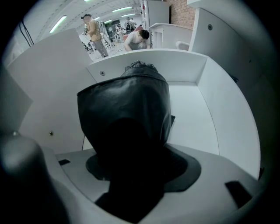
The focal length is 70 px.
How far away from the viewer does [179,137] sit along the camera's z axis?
0.104 meters

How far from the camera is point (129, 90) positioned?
2.55 inches

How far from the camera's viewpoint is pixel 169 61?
11.4cm

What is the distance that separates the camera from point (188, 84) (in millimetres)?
150

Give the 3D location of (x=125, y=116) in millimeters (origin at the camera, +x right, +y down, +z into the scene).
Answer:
(-14, 4, 63)

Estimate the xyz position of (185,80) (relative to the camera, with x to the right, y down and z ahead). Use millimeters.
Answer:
(117, -83, 147)

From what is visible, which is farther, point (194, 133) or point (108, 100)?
point (194, 133)

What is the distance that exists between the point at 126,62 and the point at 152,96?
10.7 centimetres

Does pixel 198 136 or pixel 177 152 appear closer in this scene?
pixel 177 152

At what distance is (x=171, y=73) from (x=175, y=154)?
16.0 centimetres

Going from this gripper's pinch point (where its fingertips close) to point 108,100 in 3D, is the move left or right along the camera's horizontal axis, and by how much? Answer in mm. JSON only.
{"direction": "left", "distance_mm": 25}

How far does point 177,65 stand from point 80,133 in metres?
0.260

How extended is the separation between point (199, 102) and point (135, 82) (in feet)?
0.511

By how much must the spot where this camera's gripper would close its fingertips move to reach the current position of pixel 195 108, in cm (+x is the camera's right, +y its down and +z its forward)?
(12.7, -5.9, 1.5)

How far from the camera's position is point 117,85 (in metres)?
0.064

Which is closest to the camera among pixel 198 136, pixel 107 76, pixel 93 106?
pixel 93 106

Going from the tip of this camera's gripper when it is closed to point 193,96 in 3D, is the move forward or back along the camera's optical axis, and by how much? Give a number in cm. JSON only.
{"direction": "forward", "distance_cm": 2.8}

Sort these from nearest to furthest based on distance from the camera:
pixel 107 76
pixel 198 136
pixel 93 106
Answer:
pixel 93 106, pixel 198 136, pixel 107 76

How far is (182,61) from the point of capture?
0.356 ft

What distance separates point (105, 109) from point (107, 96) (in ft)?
0.046

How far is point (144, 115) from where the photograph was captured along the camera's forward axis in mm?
68

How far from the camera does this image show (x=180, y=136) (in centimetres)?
10.5

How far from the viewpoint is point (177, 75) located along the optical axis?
0.453ft

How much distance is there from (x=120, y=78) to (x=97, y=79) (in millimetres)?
142

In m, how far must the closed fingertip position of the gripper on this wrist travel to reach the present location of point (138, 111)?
0.067

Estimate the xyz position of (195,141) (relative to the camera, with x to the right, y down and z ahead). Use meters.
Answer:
(0.098, 0.054, 0.095)

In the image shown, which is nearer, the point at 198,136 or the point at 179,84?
the point at 198,136
